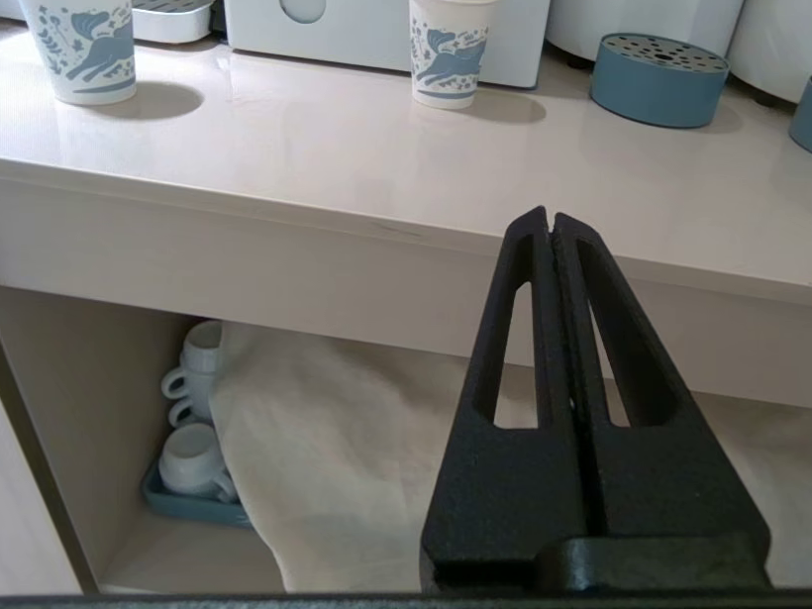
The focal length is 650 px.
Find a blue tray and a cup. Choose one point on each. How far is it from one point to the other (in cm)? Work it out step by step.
Blue tray: pixel (179, 506), depth ≈ 71.7 cm
Cup: pixel (192, 461), depth ≈ 70.5 cm
Difference across the image ≈ 5.8 cm
Depth difference = 71.7 - 70.5 = 1.2 cm
Total distance = √(difference across the image² + depth difference²) = √(5.8² + 1.2²) = 5.9 cm
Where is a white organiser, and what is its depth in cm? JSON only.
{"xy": [355, 36], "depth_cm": 56.5}
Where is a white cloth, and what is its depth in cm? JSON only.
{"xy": [333, 407], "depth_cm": 67.9}
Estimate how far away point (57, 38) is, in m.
0.413
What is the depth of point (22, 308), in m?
0.490
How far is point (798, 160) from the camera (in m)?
0.548
